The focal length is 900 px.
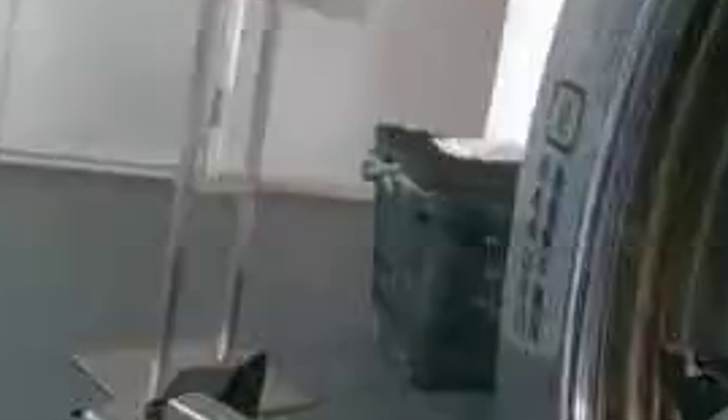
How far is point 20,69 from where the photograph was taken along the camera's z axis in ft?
12.251

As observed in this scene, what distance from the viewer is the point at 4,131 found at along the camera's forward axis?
3.759 metres

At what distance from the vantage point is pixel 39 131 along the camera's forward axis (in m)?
3.787

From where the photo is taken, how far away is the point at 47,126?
12.444 feet

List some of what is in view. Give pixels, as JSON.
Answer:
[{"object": "chrome ring", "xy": [621, 101]}]
